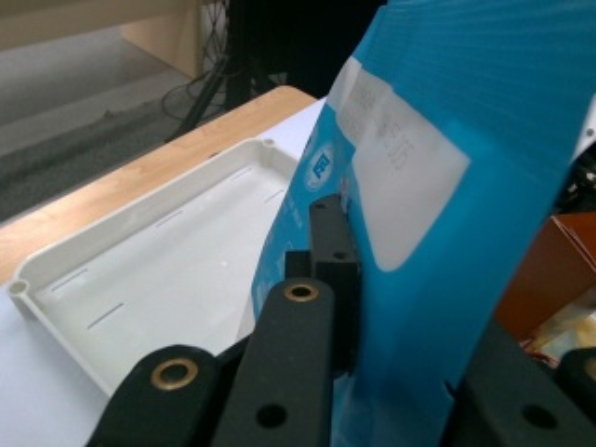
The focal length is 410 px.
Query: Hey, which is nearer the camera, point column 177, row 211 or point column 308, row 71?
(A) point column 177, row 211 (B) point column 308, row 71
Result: (A)
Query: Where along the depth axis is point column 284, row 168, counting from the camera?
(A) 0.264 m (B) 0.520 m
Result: (B)
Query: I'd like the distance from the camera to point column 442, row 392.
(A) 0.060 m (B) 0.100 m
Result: (A)
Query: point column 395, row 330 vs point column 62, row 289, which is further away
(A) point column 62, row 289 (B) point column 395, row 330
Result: (A)
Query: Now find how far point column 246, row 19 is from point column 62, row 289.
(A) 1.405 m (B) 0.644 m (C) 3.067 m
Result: (A)
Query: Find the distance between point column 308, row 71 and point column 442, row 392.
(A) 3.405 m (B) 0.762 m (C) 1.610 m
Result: (C)
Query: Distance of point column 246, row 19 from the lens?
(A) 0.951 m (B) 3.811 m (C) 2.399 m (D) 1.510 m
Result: (D)
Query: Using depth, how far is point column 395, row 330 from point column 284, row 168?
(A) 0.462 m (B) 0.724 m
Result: (A)
